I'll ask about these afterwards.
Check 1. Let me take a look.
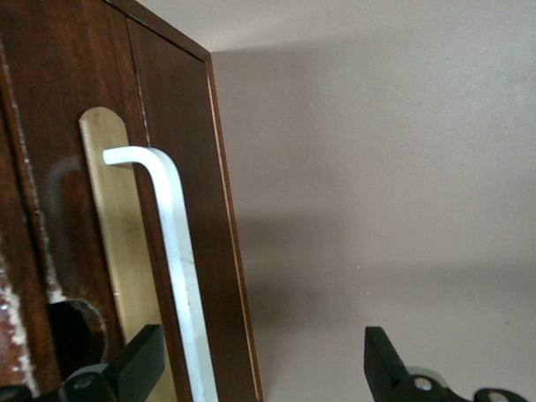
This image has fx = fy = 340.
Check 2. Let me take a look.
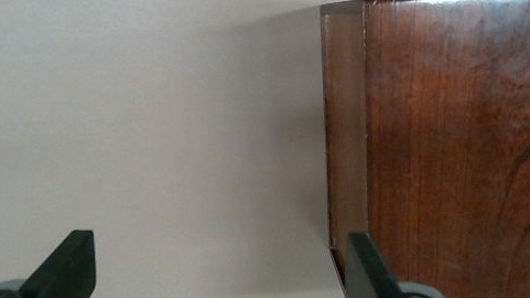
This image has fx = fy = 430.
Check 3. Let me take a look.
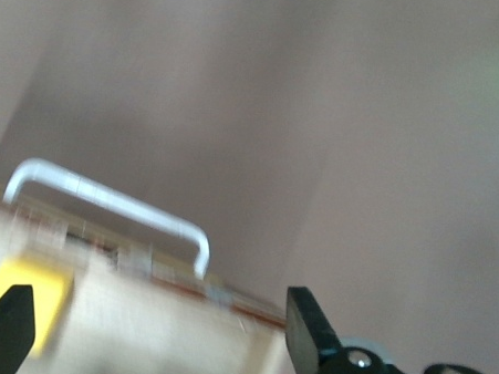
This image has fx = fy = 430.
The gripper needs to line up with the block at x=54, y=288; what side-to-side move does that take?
Left: 10.9 centimeters
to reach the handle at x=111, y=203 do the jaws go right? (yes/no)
No
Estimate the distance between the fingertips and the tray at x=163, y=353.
28.1 centimeters
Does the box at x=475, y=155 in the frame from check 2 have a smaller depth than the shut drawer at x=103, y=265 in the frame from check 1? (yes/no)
No
